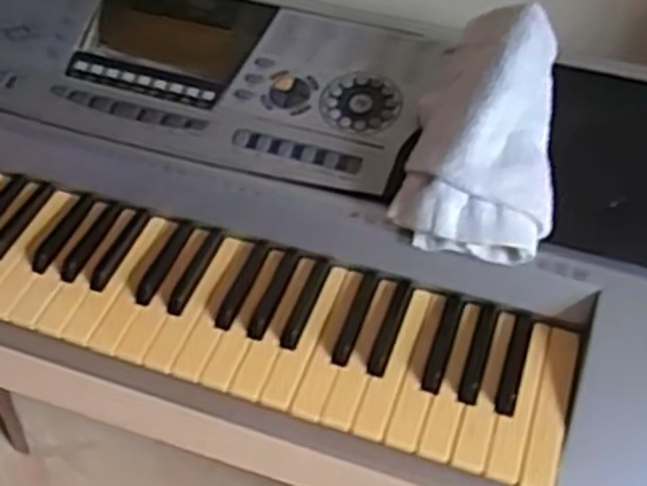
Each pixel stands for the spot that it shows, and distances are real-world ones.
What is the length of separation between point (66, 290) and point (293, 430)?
0.207 m

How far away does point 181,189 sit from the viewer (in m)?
0.742

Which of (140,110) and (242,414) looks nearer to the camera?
(242,414)

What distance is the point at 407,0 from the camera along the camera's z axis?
3.310 feet

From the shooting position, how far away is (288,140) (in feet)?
2.466

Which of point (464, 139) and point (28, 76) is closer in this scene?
point (464, 139)

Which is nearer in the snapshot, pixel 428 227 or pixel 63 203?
pixel 428 227

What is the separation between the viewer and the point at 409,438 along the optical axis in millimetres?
620

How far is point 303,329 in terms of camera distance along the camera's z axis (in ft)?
2.216

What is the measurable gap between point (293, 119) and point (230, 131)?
0.054 meters

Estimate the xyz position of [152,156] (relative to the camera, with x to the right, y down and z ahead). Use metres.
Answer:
(-0.145, -0.073, 0.748)

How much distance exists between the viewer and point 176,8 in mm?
833

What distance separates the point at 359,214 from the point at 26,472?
0.781 m

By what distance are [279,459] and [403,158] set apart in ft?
1.284

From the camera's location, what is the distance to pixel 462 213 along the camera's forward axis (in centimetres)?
67.4

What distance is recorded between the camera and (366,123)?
30.13 inches

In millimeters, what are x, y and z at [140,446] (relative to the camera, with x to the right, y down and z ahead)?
(-262, 291, 1266)

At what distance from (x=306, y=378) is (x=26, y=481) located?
2.485 ft

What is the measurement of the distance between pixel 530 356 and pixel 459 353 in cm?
5.3

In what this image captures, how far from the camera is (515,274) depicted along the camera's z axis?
690mm

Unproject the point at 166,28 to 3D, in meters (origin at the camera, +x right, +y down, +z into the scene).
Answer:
(-0.145, -0.198, 0.819)
